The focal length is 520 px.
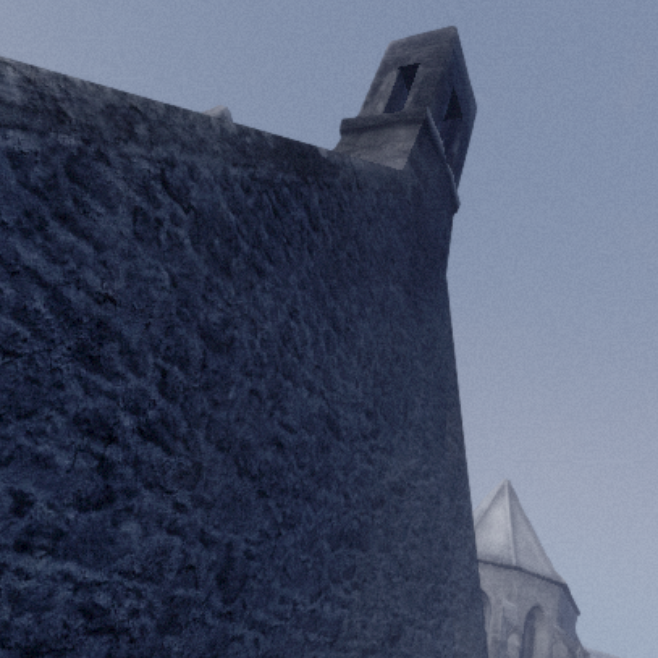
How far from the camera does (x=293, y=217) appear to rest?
13.2ft

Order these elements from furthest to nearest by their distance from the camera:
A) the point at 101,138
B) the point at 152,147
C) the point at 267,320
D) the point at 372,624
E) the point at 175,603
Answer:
the point at 372,624
the point at 267,320
the point at 175,603
the point at 152,147
the point at 101,138

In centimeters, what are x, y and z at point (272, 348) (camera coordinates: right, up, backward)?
(-41, -14, -389)

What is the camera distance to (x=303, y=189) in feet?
13.6

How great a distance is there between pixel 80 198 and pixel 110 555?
1778 millimetres

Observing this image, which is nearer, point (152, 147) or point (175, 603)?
point (152, 147)

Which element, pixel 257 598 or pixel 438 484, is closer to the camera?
pixel 257 598

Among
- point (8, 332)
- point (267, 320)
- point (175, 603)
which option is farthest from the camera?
point (267, 320)

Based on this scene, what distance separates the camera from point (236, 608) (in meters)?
3.71

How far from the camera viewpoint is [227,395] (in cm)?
347

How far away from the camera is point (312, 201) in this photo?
14.0ft

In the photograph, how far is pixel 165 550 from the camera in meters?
3.08

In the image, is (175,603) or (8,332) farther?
(175,603)

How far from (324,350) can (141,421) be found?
79.3 inches

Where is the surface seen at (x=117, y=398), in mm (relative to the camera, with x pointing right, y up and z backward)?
(-1063, -345, -2713)

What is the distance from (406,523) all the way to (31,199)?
5.49m

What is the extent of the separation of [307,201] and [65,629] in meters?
3.14

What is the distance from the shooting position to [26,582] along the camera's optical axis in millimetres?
2375

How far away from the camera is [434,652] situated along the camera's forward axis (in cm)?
700

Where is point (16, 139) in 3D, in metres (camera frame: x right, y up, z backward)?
(-1.28, 0.78, -2.18)

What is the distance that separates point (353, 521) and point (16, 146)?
441 centimetres

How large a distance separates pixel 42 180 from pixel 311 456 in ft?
9.89

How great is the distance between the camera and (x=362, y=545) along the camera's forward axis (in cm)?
549
